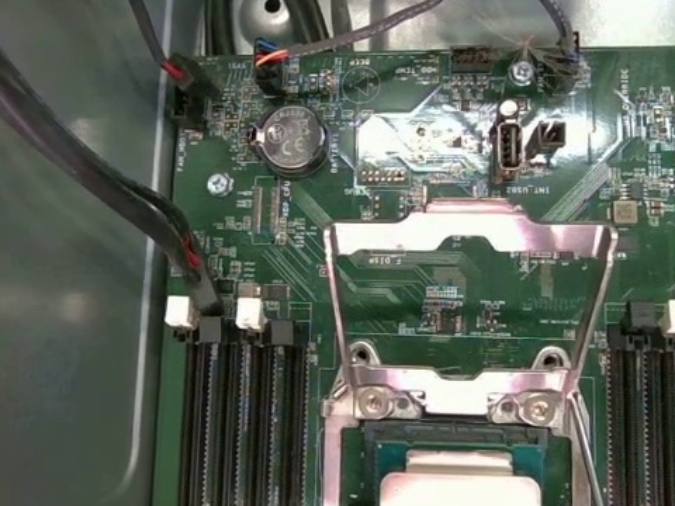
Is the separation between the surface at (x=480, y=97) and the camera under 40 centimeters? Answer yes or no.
yes
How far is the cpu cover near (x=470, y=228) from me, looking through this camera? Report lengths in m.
~0.112 meters
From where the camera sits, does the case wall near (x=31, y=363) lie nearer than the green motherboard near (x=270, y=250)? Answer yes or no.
yes
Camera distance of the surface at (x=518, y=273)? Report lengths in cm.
~16.2 centimeters
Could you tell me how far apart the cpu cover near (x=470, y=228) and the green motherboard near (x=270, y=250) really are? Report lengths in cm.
~7.9 centimeters
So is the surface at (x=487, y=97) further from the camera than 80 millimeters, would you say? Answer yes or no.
yes
